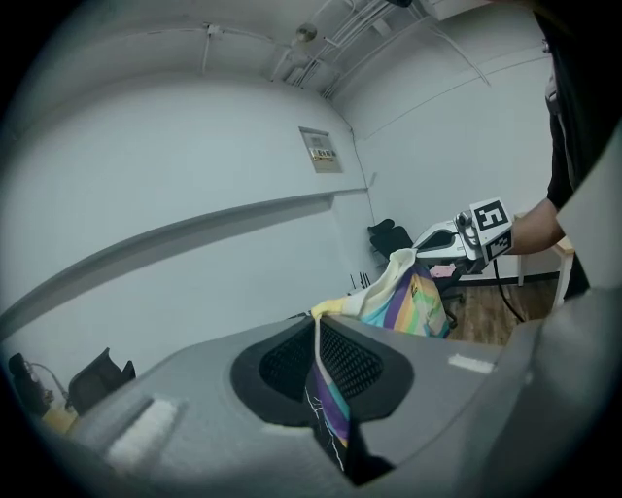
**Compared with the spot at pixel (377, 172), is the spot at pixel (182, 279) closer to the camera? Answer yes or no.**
Yes.

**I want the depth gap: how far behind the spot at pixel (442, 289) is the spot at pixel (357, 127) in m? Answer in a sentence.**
The depth gap between the spot at pixel (442, 289) and the farther spot at pixel (357, 127) is 0.75 metres.

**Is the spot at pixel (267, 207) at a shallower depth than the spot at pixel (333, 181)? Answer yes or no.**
Yes.

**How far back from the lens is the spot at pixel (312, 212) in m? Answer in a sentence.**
Seen from the camera, the spot at pixel (312, 212) lies at a depth of 1.40 metres.

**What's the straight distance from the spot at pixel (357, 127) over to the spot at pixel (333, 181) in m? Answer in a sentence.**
The distance separating the spot at pixel (357, 127) and the spot at pixel (333, 181) is roughly 1.07 metres.

